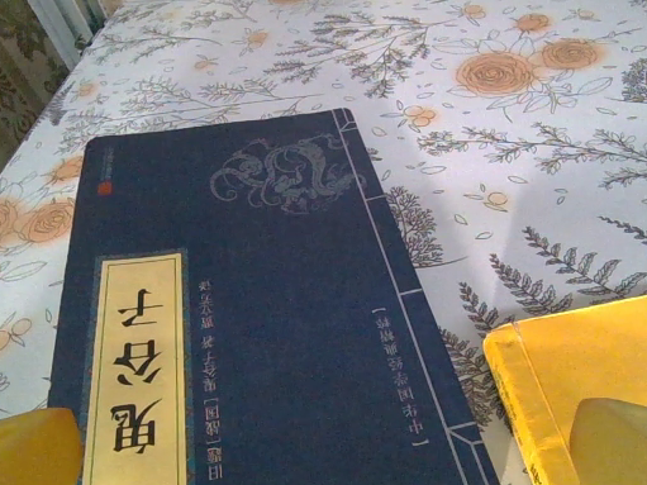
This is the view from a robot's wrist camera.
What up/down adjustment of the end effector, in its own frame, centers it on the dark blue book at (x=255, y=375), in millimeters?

You'd move 37 mm down.

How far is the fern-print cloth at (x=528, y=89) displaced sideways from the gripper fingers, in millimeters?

Roughly 106 mm to the right.

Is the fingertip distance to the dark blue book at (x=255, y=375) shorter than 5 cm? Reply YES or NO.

NO.

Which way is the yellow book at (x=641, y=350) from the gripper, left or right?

Going by the photo, right.

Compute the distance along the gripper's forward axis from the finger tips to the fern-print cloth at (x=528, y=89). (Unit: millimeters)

190 mm forward.

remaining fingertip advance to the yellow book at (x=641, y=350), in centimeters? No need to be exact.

Around 5 cm to go.

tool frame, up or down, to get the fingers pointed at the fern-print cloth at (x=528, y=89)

Move up.

